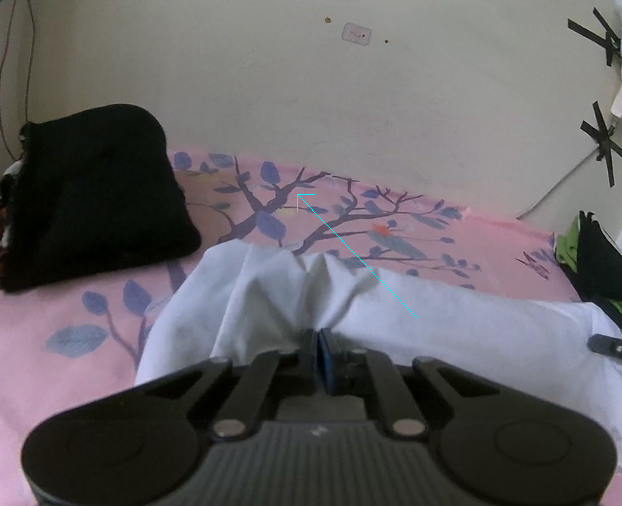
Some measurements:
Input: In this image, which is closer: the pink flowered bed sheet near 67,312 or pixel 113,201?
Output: The pink flowered bed sheet near 67,312.
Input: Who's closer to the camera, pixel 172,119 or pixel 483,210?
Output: Pixel 172,119.
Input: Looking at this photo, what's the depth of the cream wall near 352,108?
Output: ~39.5 centimetres.
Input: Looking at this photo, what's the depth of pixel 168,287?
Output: ~21.2 centimetres.
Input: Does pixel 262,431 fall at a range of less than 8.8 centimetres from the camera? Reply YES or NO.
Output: YES.
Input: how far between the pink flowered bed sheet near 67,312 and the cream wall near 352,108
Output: ~40.5 centimetres.
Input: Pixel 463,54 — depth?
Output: ~33.2 centimetres.
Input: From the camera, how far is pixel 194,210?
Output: ~31.1 centimetres.
